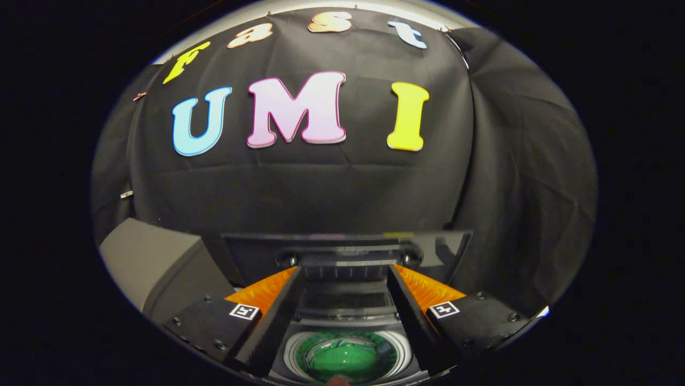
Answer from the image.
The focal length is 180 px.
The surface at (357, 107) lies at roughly 20.9 in from the camera.
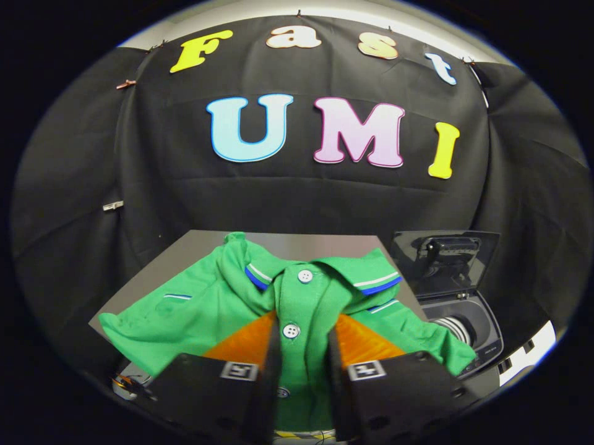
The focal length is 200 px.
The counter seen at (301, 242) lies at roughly 14.2 in from the camera.
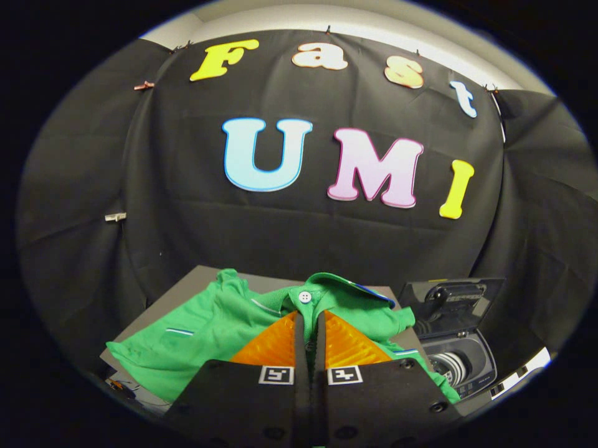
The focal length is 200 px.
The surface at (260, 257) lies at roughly 31.6 in from the camera.
